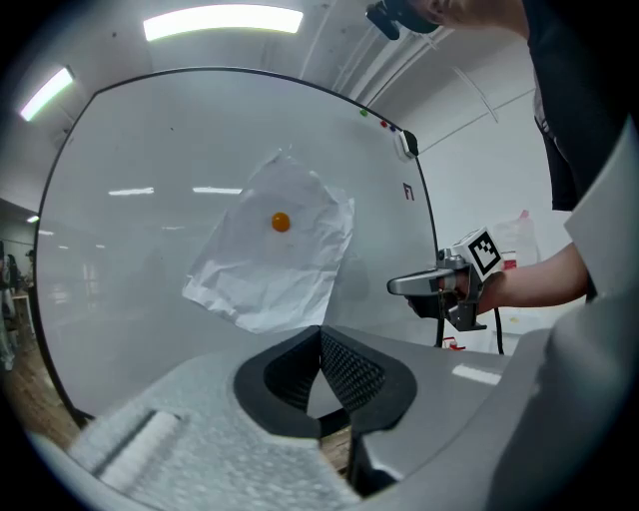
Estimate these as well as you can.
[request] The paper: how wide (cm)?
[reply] 21.3 centimetres wide.
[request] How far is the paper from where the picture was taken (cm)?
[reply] Somewhere near 23.8 centimetres.
